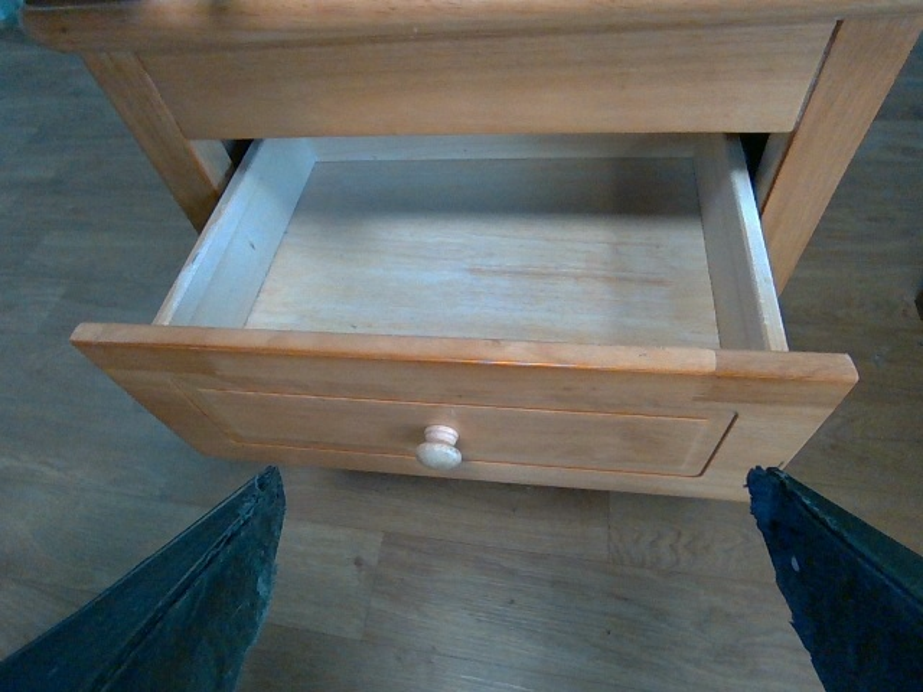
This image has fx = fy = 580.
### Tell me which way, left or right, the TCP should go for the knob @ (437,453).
I'd say left.

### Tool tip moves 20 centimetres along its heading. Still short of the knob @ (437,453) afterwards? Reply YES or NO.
NO

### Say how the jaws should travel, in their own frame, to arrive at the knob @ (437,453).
Go 2.1 centimetres left, 12.7 centimetres down and 16.0 centimetres forward.

